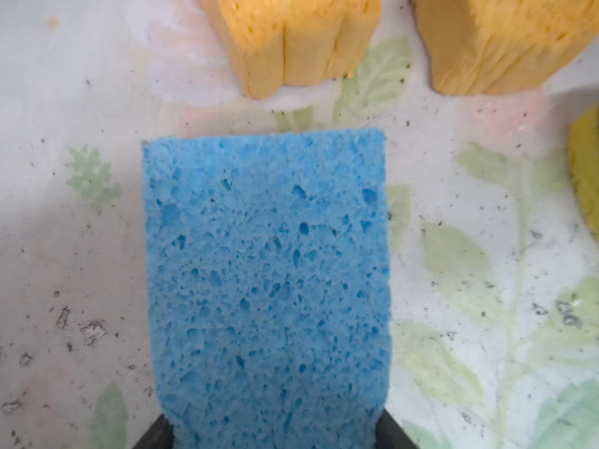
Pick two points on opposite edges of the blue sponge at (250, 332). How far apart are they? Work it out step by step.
Actual span ~ 6.7 cm
Edge pixels: (150, 337), (388, 327)
Apparent span = sqrt((388 - 150)**2 + (337 - 327)**2) = 238 px
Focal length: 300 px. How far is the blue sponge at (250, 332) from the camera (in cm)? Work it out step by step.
Distance from the camera = focal length * actual span / apparent span = 300 * 6.7 / 238 = 8.4 cm
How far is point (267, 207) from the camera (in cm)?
8.6
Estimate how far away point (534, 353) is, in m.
0.126
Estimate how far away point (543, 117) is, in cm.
13.7
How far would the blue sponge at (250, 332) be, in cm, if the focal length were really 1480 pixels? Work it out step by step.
Distance from the camera = focal length * actual span / apparent span = 1480 * 6.7 / 238 = 41.7 cm
